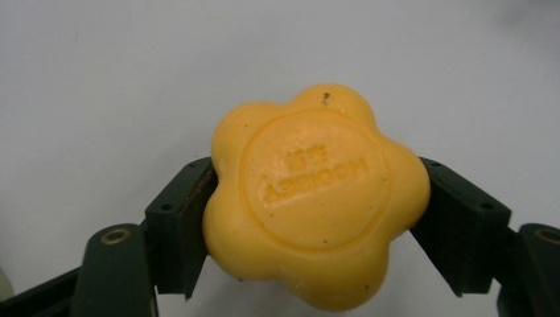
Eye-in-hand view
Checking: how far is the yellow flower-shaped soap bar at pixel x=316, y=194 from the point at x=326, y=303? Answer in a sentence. The Euclidean distance from the yellow flower-shaped soap bar at pixel x=316, y=194 to the point at x=326, y=303 measures 0.025 meters.
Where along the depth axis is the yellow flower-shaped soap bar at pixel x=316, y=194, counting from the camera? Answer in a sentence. The image puts the yellow flower-shaped soap bar at pixel x=316, y=194 at a depth of 0.066 meters.
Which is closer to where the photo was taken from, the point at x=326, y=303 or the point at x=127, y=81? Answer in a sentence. Between the point at x=127, y=81 and the point at x=326, y=303, the nearer to the camera turns out to be the point at x=326, y=303.
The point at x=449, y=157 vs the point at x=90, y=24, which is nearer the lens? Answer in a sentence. Comparing the point at x=449, y=157 with the point at x=90, y=24, the nearer to the camera is the point at x=449, y=157.
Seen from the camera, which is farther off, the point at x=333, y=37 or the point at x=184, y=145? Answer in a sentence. For the point at x=333, y=37 versus the point at x=184, y=145, the deeper object is the point at x=333, y=37.
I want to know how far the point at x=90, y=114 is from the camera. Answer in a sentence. The point at x=90, y=114 has a depth from the camera of 0.151 meters.
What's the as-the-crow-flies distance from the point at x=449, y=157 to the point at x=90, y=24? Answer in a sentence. The estimated distance from the point at x=90, y=24 to the point at x=449, y=157 is 0.221 meters.
